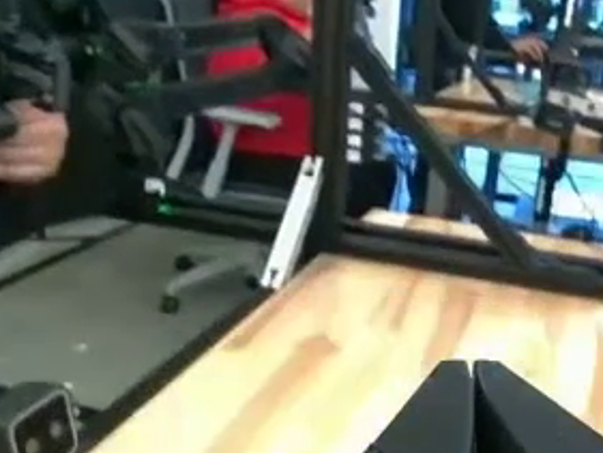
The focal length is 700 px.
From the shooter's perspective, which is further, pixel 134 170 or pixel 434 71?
pixel 434 71

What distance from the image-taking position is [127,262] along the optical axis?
2.95m

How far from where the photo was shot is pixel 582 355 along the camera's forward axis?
562 mm

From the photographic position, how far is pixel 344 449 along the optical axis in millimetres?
444

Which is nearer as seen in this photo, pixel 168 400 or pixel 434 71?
pixel 168 400

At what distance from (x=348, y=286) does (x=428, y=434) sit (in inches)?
24.61

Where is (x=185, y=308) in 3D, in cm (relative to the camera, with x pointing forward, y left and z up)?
(255.2, 39.6, -29.1)

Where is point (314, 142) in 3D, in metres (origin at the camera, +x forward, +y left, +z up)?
(0.746, -0.017, 0.086)

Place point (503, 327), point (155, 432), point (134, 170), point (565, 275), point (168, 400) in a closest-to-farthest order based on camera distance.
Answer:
1. point (155, 432)
2. point (168, 400)
3. point (503, 327)
4. point (565, 275)
5. point (134, 170)

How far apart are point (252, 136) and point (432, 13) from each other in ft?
2.20

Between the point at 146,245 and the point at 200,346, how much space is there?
2626 millimetres

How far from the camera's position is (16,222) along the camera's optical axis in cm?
301.8

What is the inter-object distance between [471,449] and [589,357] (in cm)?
54.2

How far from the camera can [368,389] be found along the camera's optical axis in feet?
1.68

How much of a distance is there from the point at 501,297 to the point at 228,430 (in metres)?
0.33

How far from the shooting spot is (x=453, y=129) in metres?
1.69

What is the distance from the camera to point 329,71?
0.72 m

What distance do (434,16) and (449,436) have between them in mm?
1932

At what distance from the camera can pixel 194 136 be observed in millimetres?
2357

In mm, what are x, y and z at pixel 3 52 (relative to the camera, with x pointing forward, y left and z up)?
(584, 222, 130)

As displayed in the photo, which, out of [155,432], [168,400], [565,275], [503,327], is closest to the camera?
[155,432]

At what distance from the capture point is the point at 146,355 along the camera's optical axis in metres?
2.23
